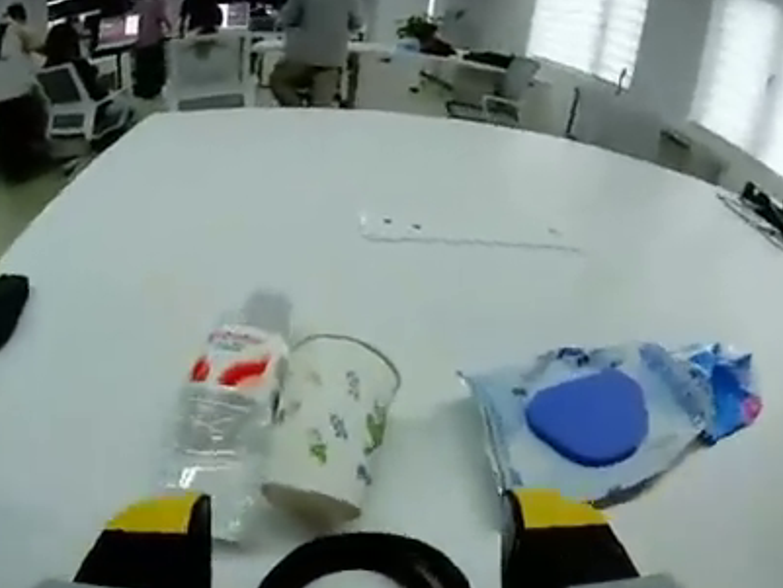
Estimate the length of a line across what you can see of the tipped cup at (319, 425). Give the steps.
Actual span ≈ 5.4 cm
Opposite edges: (274, 415), (381, 440)
Apparent span = √((381 − 274)² + (440 − 415)²) = 110 px
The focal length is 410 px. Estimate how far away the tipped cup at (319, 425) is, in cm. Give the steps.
Depth = focal length × actual span ÷ apparent span = 410 × 5.4 ÷ 110 = 20.1 cm
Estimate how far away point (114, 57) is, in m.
2.383
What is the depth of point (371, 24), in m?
4.573
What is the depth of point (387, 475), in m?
0.233
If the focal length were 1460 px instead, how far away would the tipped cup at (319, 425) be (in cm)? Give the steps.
Depth = focal length × actual span ÷ apparent span = 1460 × 5.4 ÷ 110 = 71.7 cm
